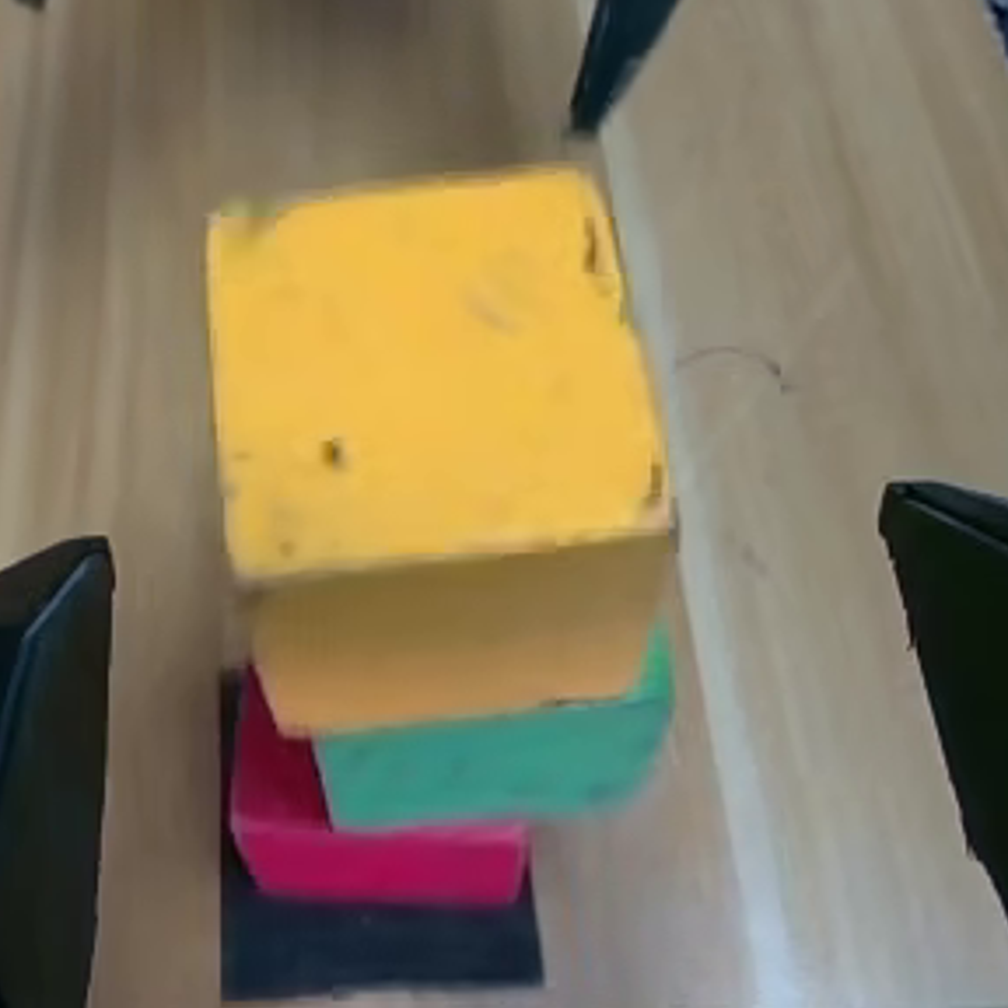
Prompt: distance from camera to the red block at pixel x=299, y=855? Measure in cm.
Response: 19.3 centimeters.

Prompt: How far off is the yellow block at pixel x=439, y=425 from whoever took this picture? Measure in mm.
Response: 117 millimeters.

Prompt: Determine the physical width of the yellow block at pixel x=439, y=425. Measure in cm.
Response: 3.6 centimeters.

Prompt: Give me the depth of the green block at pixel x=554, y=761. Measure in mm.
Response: 159 millimeters.

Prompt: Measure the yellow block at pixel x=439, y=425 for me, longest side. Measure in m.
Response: 0.053 meters.

